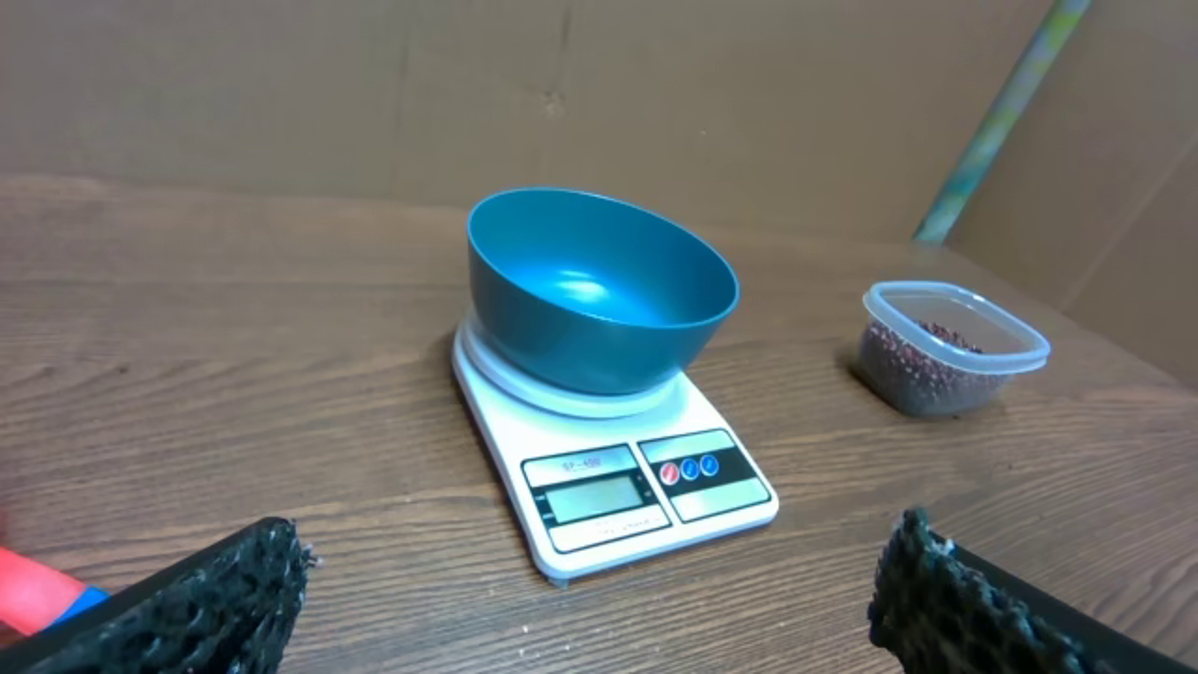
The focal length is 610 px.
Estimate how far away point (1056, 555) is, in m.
0.403
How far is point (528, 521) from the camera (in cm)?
29.1
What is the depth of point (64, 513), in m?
0.252
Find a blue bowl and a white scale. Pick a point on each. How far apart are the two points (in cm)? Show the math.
Blue bowl: at (605, 291), depth ≈ 44.7 cm
White scale: at (633, 480), depth ≈ 32.9 cm
Gap across the image ≈ 11.2 cm
Depth gap = 44.7 - 32.9 = 11.8 cm
Straight-line distance = √(gap across the image² + depth gap²) = √(11.2² + 11.8²) = 16.3 cm
